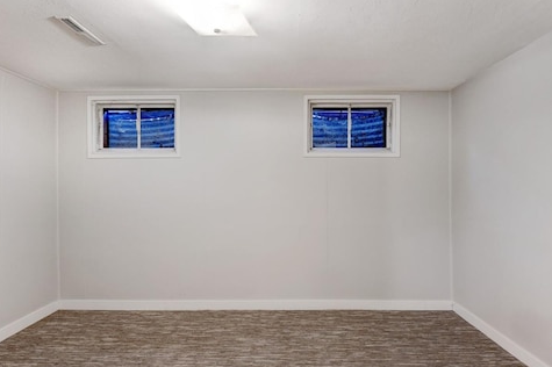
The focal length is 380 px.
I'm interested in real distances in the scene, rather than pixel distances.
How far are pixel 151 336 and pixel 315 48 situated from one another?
2.78m

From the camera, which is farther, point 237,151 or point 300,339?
point 237,151

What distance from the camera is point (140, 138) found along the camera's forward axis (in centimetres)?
417

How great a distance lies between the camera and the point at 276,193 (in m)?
4.10

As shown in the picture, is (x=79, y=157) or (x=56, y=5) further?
(x=79, y=157)

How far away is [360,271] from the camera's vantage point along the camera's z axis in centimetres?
411

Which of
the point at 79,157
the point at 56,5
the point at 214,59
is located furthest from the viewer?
the point at 79,157

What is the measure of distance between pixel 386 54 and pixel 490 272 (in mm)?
2067

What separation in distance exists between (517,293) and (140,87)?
3864mm

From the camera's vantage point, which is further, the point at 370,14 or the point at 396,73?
the point at 396,73

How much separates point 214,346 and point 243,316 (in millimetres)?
778

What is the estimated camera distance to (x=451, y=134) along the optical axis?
416 cm

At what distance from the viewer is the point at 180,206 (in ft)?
13.3

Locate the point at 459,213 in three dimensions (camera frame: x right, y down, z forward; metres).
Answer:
(1.87, 0.31, 3.97)

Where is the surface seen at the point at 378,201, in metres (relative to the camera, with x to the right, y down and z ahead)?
(1.09, 0.20, 4.13)

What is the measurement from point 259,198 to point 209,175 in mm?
594

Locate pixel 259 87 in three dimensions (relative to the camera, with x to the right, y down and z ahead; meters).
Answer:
(-0.18, -1.01, 4.02)

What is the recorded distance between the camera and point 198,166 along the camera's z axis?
406cm

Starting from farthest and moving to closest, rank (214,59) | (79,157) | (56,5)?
(79,157), (214,59), (56,5)

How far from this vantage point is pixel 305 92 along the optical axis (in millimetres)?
4135

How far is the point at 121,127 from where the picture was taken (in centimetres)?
419

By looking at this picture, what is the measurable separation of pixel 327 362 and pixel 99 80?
3.26 m

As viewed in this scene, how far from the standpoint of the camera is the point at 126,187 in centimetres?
402
